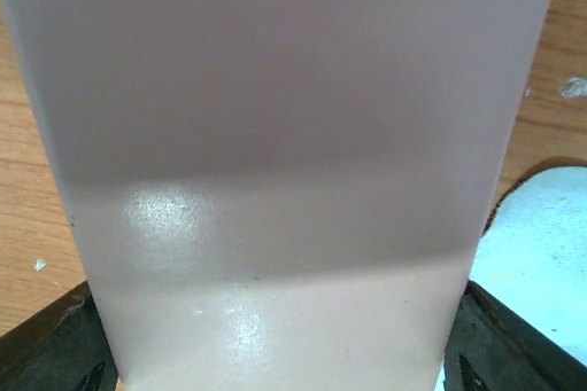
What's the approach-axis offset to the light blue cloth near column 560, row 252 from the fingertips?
15 millimetres

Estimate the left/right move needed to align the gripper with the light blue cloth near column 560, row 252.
68 millimetres right

